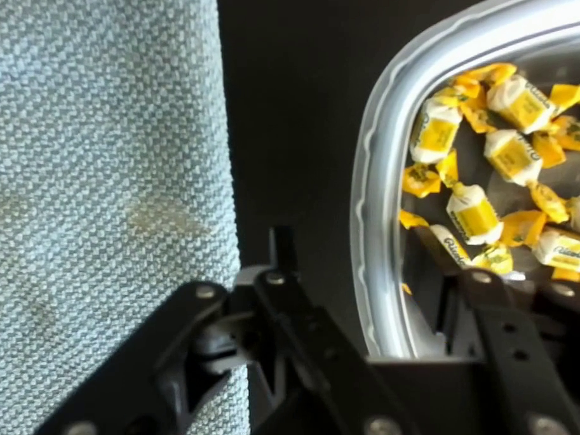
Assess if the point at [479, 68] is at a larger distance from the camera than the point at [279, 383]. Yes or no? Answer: Yes
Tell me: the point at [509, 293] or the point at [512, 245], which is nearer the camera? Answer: The point at [509, 293]
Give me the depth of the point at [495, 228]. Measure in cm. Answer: 20.0 cm
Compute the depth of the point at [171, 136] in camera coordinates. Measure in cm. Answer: 19.4 cm
